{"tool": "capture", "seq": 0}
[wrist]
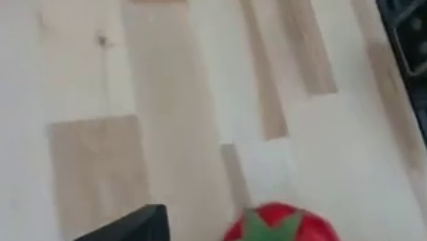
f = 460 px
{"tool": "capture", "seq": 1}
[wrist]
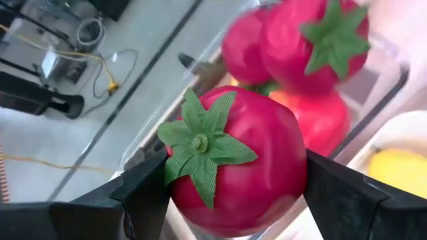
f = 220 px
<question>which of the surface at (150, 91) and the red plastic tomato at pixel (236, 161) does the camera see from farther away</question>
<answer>Between the red plastic tomato at pixel (236, 161) and the surface at (150, 91), the one that lies farther from the camera is the surface at (150, 91).</answer>
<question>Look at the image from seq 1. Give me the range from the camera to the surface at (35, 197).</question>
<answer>The scene depth at the surface at (35, 197) is 79.7 inches.</answer>
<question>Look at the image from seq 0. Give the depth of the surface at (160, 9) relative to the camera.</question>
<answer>The scene depth at the surface at (160, 9) is 12.0 inches.</answer>
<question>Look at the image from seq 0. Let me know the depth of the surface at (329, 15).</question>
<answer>Relative to the camera, the surface at (329, 15) sits at a depth of 12.9 inches.</answer>
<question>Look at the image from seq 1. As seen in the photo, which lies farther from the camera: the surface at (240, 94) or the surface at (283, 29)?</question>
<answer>Depth comparison of the surface at (240, 94) and the surface at (283, 29): the farther is the surface at (283, 29).</answer>
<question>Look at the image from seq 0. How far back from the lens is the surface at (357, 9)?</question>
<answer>The surface at (357, 9) is at a depth of 13.2 inches.</answer>
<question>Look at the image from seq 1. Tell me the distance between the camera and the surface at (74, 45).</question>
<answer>The estimated depth of the surface at (74, 45) from the camera is 90.0 inches.</answer>
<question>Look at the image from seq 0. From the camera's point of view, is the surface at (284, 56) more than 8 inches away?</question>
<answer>yes</answer>
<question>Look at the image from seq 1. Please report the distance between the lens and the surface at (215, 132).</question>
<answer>Along the camera's viewing axis, the surface at (215, 132) is 3.3 inches out.</answer>
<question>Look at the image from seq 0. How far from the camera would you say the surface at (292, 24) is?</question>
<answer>Looking through the camera, the surface at (292, 24) is about 12.6 inches away.</answer>
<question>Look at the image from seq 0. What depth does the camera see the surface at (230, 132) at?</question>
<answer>The surface at (230, 132) lies at roughly 11.1 inches from the camera.</answer>
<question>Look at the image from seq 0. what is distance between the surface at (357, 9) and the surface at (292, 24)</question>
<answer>The estimated distance from the surface at (292, 24) to the surface at (357, 9) is 2.2 inches.</answer>
